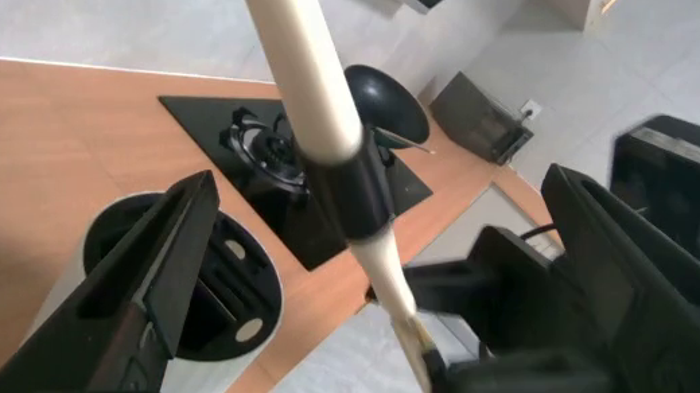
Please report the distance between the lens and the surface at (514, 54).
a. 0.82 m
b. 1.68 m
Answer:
b
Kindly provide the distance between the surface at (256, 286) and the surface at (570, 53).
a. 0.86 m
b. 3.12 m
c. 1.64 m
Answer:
c
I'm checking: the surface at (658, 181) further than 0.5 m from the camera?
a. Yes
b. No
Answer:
b
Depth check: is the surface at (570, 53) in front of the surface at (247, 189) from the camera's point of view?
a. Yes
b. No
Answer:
b
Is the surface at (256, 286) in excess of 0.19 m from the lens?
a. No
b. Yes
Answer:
b
